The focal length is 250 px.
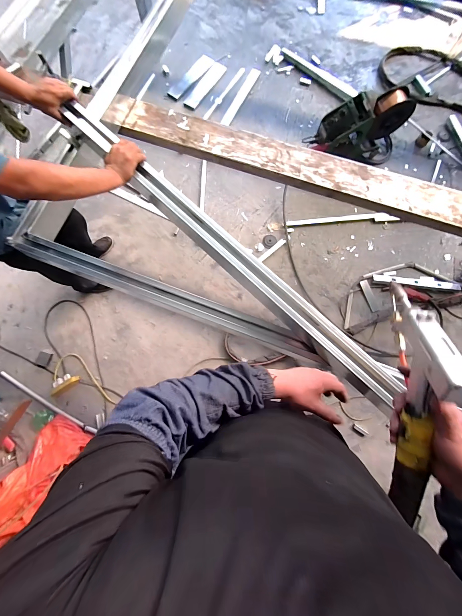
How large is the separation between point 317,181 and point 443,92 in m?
1.961

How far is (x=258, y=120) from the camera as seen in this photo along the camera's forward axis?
180.7 cm

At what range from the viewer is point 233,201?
1.691 metres

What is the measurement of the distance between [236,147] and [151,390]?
0.986 m

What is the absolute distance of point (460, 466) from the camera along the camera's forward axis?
0.328 m

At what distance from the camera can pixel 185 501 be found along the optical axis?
21.4 centimetres

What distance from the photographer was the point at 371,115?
143.5cm

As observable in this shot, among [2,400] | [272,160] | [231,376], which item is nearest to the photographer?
[231,376]

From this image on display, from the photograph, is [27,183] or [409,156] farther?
[409,156]

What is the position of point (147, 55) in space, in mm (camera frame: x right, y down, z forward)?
(-597, -1803, 1806)

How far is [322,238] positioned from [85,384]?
168.4 cm

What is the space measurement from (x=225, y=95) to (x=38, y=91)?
1.510 meters

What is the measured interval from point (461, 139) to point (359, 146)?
0.797 meters

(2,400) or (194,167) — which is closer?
(2,400)

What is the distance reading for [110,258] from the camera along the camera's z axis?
1.596 metres

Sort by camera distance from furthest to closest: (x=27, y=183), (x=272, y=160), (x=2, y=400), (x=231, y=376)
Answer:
(x=2, y=400) > (x=272, y=160) > (x=27, y=183) > (x=231, y=376)

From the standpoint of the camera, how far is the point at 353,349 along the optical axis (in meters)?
0.616

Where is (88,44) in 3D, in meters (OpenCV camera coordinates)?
(-1.088, -2.009, 1.933)

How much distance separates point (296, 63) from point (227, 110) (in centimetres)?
64.4

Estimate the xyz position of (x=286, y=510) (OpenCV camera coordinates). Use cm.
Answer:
(5.0, 18.2, 22.7)

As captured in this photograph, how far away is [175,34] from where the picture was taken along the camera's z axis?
1.874 meters

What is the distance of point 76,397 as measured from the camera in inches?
56.92

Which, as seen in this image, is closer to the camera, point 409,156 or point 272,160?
point 272,160
